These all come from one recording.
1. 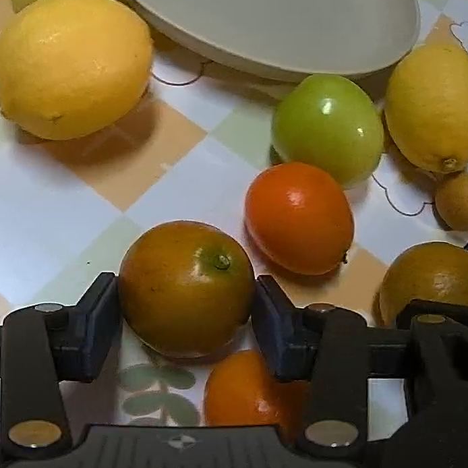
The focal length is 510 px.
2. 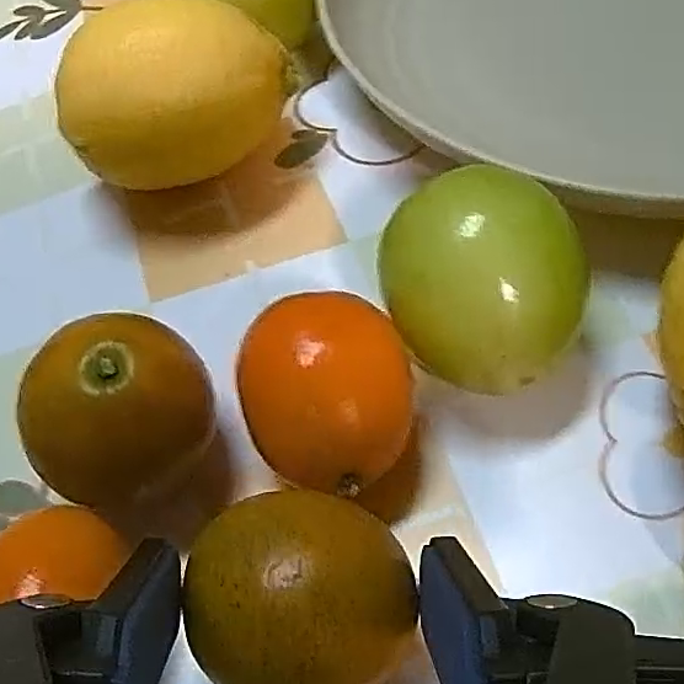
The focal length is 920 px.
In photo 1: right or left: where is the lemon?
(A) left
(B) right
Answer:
A
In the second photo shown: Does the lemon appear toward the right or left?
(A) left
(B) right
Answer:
A
